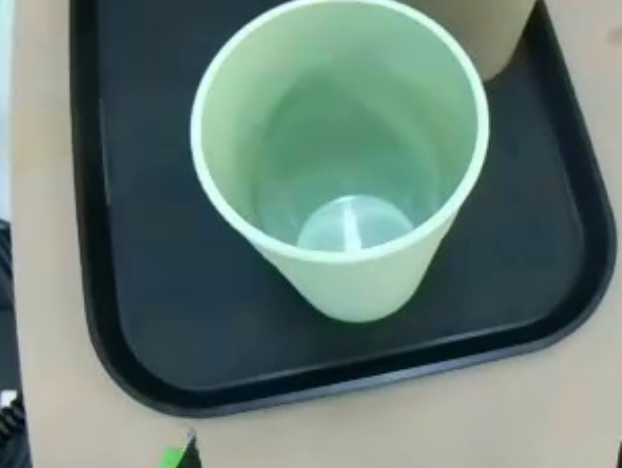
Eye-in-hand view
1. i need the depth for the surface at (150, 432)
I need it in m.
0.35
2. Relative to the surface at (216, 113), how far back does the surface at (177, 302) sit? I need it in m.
0.14
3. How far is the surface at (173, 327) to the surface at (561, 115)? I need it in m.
0.22
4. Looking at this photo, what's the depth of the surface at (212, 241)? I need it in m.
0.37
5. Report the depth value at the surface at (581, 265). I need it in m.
0.34
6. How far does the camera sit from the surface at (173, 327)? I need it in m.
0.36
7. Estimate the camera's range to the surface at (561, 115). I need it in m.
0.37
